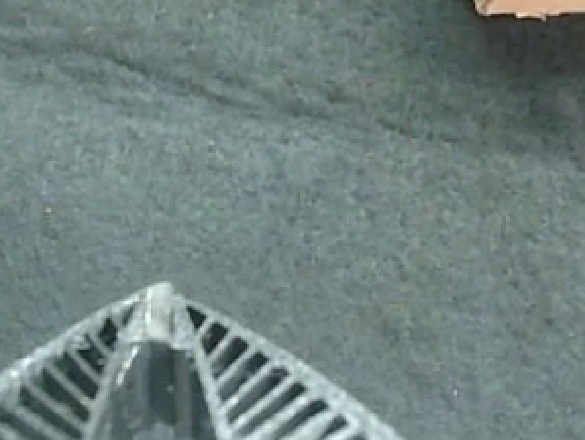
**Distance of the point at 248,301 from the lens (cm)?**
19.5 centimetres

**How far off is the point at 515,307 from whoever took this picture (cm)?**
20.6 centimetres

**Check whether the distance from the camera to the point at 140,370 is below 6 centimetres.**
No

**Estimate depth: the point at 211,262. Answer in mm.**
197 millimetres

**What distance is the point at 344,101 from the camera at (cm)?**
21.5 centimetres

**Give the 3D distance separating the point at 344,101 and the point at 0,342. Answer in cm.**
9.6 centimetres

